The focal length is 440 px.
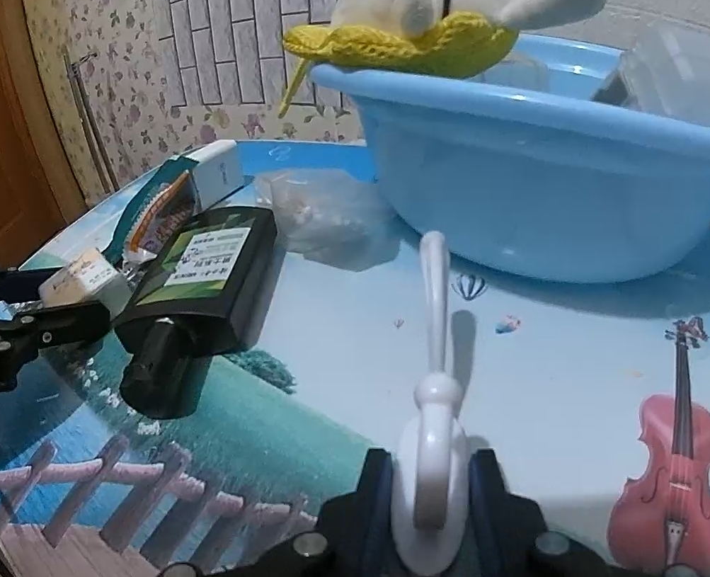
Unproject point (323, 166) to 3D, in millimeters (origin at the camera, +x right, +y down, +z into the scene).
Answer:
(-26, -94, 326)

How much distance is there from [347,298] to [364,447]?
0.076 meters

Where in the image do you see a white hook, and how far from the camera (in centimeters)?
(433, 437), 10.9 centimeters

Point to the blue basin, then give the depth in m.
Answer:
(550,190), 0.137 m

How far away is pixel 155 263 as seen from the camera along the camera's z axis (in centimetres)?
20.3

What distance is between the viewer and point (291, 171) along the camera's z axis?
227 mm

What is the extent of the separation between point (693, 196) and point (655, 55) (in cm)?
5.7

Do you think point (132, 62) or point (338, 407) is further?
point (132, 62)

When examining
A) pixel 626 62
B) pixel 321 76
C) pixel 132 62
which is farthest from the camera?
pixel 132 62

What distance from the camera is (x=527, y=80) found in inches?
6.78

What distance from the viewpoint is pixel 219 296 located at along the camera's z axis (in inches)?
6.63

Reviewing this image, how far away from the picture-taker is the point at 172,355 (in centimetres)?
15.3

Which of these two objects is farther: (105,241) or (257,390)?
(105,241)

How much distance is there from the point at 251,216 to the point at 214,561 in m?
0.160

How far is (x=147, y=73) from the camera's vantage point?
41.49 inches

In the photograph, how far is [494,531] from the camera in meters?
0.073

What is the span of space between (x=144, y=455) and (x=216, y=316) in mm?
59

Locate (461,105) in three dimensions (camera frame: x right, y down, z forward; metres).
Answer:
(0.028, -0.053, 0.113)

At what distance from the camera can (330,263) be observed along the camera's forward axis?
0.710 ft
